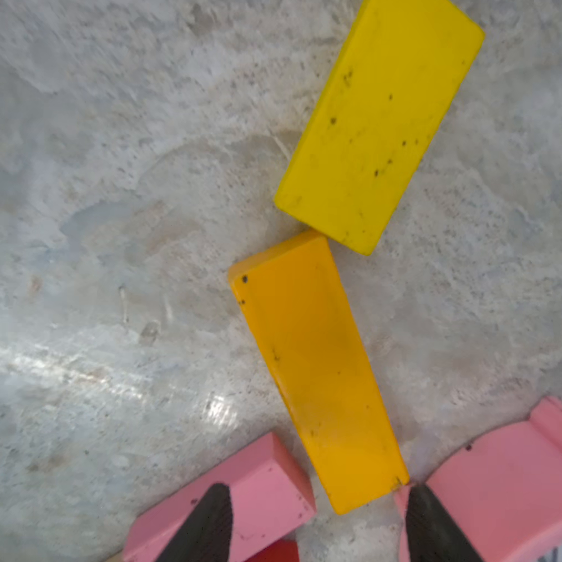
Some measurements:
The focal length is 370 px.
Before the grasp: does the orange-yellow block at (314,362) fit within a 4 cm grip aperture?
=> yes
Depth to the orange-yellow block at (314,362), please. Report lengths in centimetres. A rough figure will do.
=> about 12 cm
